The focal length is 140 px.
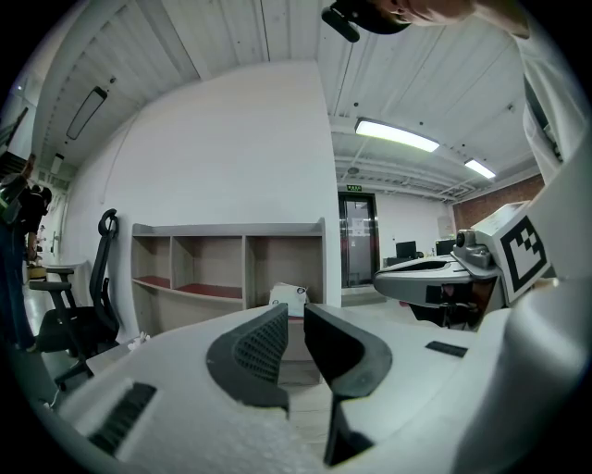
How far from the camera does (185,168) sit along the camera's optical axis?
592mm

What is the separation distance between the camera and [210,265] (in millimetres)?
539

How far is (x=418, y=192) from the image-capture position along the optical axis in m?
2.993

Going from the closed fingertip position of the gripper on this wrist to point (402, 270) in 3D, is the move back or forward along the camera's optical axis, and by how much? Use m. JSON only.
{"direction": "forward", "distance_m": 0.037}

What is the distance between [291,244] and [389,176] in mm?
3496

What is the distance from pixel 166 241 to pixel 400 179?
4.201 meters

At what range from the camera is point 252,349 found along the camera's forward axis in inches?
2.43

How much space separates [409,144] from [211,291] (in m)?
2.241

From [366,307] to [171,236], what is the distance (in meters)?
3.215

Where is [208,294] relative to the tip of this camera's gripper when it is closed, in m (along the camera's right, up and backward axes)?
(-0.310, -0.149, -0.302)

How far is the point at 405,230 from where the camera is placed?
3.156 metres

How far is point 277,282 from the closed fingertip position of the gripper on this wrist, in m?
0.451

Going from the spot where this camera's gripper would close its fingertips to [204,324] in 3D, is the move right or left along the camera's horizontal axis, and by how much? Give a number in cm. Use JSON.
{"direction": "left", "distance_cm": 6.3}

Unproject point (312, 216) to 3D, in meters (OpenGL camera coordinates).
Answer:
(0.063, 0.081, -0.564)

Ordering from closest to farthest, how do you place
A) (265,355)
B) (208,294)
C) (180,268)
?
(265,355) → (208,294) → (180,268)

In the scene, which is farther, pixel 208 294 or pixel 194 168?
pixel 194 168

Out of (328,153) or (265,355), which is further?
(328,153)

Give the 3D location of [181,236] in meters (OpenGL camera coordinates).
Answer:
(-0.458, -0.002, -0.466)

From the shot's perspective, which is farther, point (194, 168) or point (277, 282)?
point (194, 168)

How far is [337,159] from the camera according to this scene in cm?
214.8

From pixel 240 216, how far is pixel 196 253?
0.872 feet

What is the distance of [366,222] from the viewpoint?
330.5 centimetres

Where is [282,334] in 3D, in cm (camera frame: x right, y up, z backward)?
(-1.1, -7.7, -9.5)

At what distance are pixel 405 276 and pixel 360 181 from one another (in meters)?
3.535

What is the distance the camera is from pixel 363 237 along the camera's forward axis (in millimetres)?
3266

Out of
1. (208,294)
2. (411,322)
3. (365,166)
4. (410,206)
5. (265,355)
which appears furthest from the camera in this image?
(410,206)

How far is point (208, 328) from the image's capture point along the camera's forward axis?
6.2 cm
